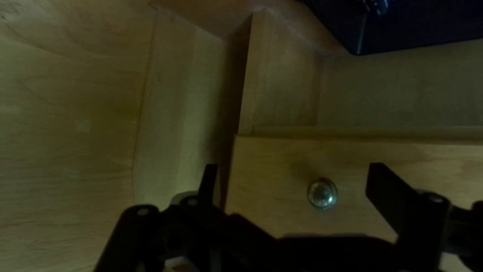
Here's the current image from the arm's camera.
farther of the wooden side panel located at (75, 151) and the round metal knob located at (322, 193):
The wooden side panel
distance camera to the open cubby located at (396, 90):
320 millimeters
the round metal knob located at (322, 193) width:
20 millimeters
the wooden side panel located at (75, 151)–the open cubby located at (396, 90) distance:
348 millimeters
